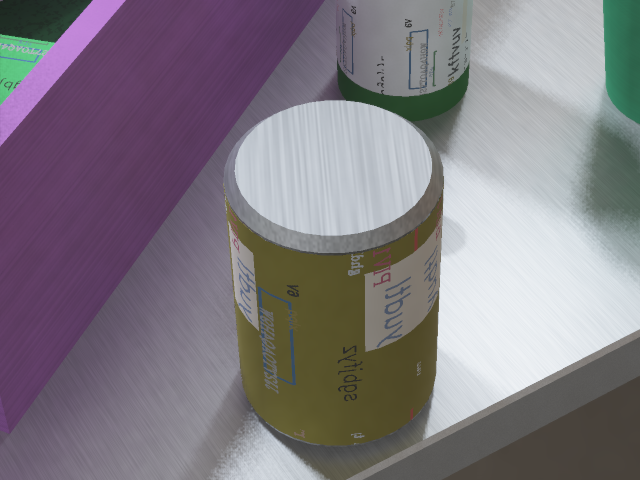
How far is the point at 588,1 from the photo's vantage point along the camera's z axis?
79.0 cm

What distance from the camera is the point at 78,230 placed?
622mm

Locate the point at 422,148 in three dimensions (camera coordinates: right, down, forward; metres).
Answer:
(0.035, -0.031, 0.559)

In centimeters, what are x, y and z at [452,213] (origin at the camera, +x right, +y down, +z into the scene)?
(5.5, -1.1, 69.3)

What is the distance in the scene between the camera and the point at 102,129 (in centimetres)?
61.6

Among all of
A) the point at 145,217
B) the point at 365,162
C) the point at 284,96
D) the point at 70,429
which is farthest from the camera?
the point at 284,96

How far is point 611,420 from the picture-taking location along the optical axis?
1.510 meters

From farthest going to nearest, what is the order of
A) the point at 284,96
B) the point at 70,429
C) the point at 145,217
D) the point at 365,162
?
the point at 284,96, the point at 145,217, the point at 70,429, the point at 365,162

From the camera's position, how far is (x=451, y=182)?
706mm

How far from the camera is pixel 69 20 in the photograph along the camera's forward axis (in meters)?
0.720

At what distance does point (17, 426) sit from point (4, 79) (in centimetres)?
13.2

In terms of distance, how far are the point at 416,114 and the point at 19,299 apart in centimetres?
21.7

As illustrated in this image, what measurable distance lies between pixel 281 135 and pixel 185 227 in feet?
0.446

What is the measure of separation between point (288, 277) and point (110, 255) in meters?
0.132

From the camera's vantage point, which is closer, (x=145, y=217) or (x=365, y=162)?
(x=365, y=162)

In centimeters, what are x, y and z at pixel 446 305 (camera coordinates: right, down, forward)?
(5.0, 2.6, 65.7)

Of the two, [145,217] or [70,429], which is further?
[145,217]

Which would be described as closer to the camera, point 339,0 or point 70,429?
point 70,429

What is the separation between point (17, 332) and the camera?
1.967ft

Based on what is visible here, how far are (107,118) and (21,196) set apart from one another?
0.059 meters

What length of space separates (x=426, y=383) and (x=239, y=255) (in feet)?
0.312

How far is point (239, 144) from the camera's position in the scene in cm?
56.5

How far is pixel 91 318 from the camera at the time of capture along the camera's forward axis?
65.4cm
